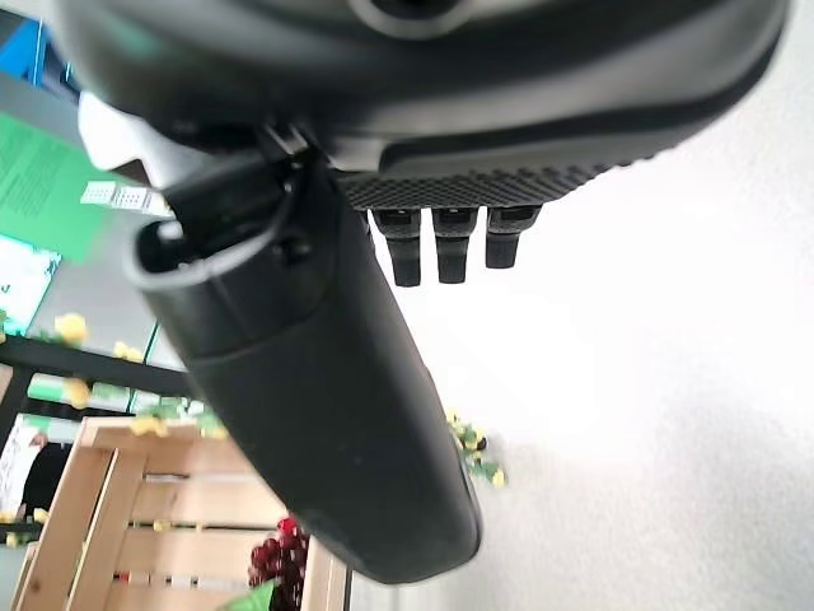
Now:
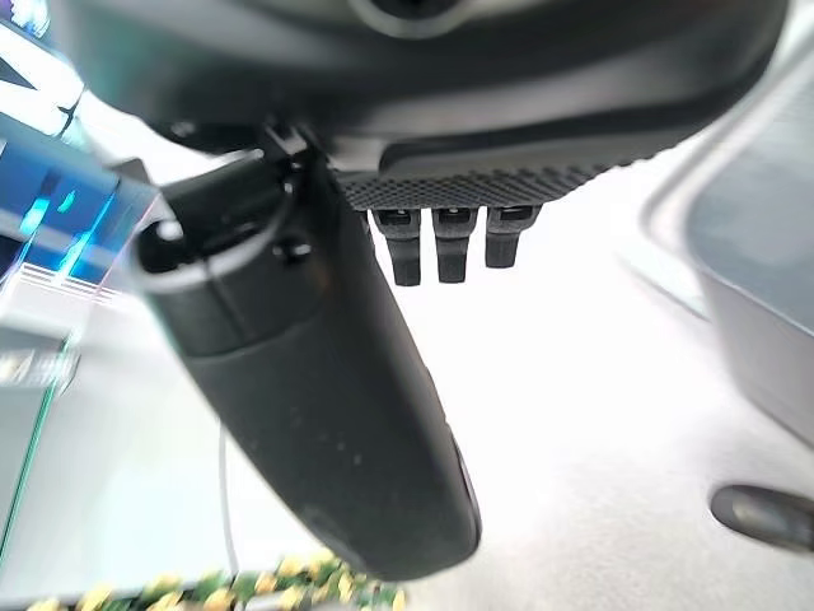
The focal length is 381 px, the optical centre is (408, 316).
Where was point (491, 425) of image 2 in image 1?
[650, 347]
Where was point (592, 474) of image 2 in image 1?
[777, 423]
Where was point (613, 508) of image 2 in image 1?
[794, 465]
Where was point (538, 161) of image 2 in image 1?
on the gripper
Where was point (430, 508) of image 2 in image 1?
on the gripper
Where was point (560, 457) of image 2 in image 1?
[737, 397]
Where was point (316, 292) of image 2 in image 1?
on the gripper
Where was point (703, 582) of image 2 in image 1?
out of view
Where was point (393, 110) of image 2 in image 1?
on the gripper
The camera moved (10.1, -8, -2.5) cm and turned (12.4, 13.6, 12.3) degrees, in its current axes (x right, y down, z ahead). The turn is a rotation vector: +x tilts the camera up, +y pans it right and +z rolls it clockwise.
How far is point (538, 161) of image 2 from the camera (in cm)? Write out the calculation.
In image 1: it moves with the camera, so can't triangulate
Depth ~ 6.2 cm
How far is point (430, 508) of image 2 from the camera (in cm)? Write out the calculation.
In image 1: it moves with the camera, so can't triangulate
Depth ~ 9.1 cm
